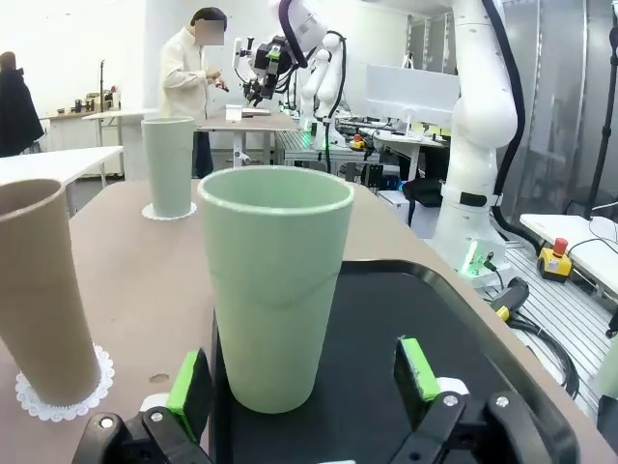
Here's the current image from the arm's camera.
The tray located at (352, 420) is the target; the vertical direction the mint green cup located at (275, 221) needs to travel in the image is down.
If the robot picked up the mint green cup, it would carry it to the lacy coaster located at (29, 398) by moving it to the left in the frame.
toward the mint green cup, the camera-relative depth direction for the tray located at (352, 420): closer
